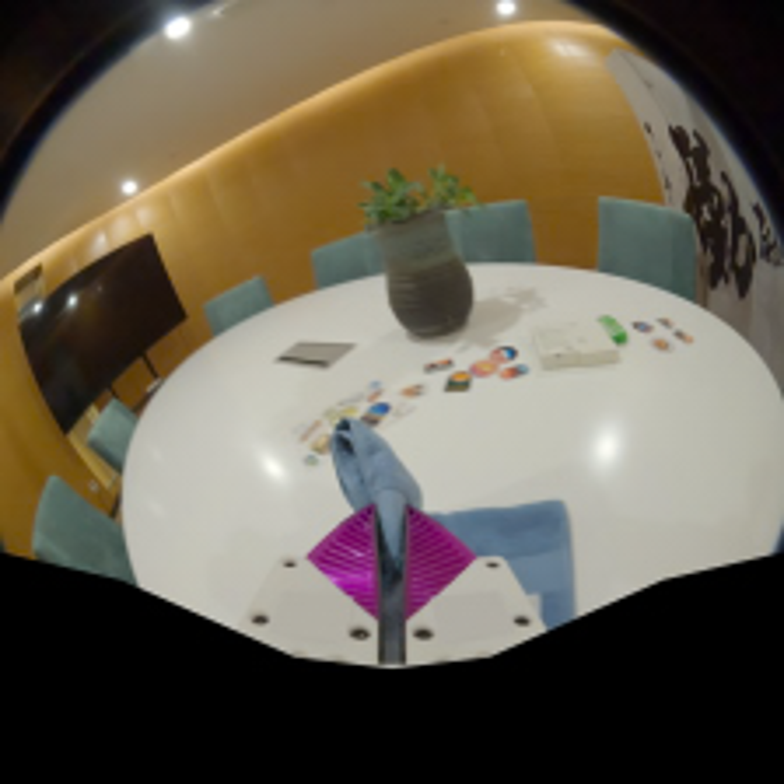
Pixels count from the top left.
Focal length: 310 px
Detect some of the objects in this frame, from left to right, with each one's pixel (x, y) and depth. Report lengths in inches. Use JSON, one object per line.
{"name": "teal chair", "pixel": [246, 299], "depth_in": 73.9}
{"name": "gray notebook", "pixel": [320, 355], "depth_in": 33.0}
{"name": "teal chair", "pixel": [355, 257], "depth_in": 68.2}
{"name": "dark ceramic vase", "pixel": [428, 281], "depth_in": 23.8}
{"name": "round colorful sticker", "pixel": [481, 369], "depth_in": 21.4}
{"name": "teal chair", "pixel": [498, 232], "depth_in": 51.6}
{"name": "round colorful sticker", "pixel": [502, 355], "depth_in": 21.9}
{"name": "white box", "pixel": [565, 344], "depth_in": 18.6}
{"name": "green plastic object", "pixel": [614, 330], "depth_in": 18.1}

